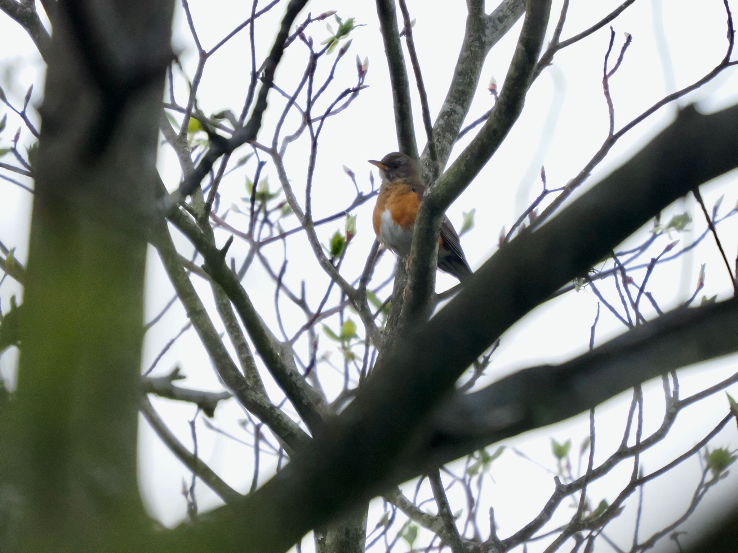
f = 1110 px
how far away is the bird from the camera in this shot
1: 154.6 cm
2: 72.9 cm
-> 1
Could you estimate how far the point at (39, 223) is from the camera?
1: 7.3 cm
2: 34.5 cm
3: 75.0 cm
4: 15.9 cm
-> 3
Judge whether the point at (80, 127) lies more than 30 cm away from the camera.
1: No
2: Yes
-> 2
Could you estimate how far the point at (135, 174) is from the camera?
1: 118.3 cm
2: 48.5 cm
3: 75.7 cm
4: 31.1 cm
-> 3
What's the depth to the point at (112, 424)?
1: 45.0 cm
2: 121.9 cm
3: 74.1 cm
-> 3
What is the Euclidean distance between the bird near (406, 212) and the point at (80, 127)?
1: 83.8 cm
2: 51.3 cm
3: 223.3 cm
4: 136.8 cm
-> 1
